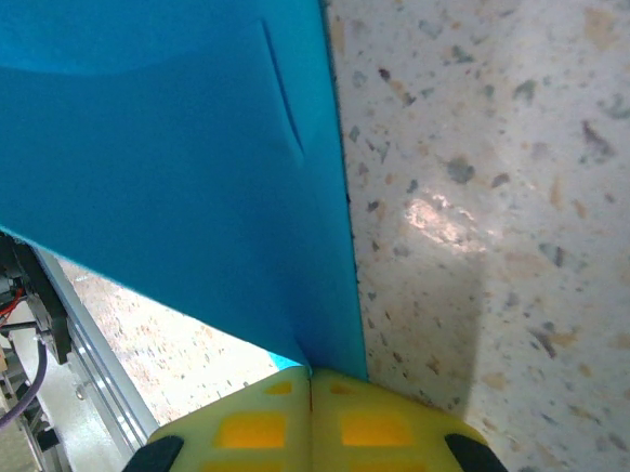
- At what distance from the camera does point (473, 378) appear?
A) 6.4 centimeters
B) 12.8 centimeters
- A
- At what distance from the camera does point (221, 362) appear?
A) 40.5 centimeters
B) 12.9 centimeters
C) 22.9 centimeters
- B
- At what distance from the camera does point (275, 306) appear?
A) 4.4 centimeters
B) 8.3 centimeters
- B
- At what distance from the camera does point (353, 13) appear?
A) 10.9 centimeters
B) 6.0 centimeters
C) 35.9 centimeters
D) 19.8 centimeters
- B
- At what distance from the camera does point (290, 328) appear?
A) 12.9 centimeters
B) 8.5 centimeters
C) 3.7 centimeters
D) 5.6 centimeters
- B
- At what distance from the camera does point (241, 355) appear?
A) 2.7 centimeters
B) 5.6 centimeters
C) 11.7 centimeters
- C
